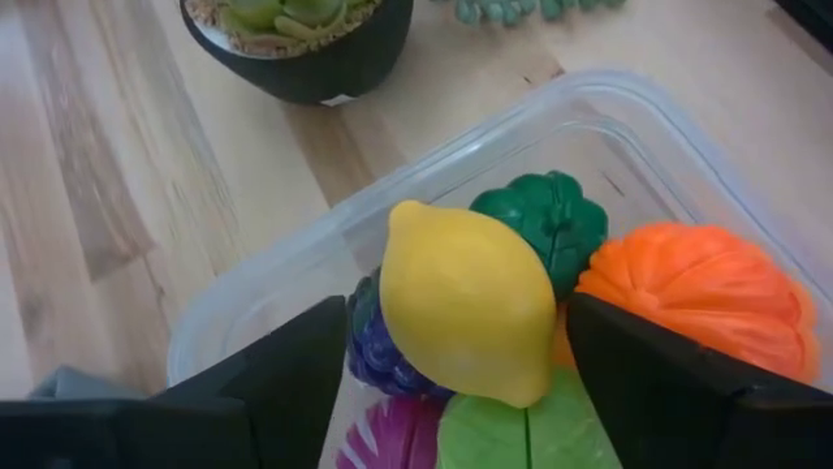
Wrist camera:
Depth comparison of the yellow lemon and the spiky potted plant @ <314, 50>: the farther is the spiky potted plant.
